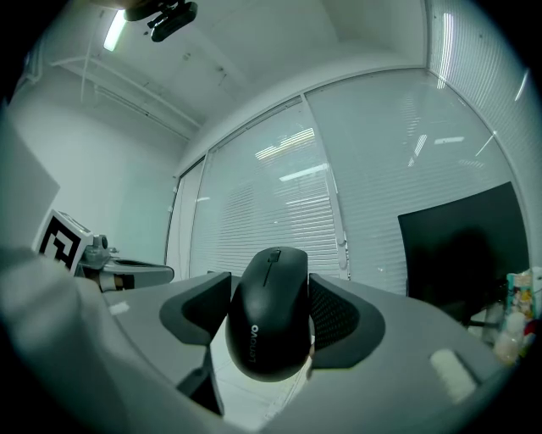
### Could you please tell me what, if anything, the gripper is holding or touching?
The gripper appears to be holding a black computer mouse between its fingers.

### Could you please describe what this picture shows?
A wide-angle view from a gripper shows a black Lenovo computer mouse between two dark gripper fingers, with a dark monitor, a black-and-white marker and large glass panels with blinds in the background.

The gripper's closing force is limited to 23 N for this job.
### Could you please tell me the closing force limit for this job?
23 N

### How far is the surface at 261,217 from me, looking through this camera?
74 cm.

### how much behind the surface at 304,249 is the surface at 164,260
94 cm.

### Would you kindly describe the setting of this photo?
It is an indoor, office-like room with white walls and large glass panels with blinds.

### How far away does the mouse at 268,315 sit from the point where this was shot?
8 cm.

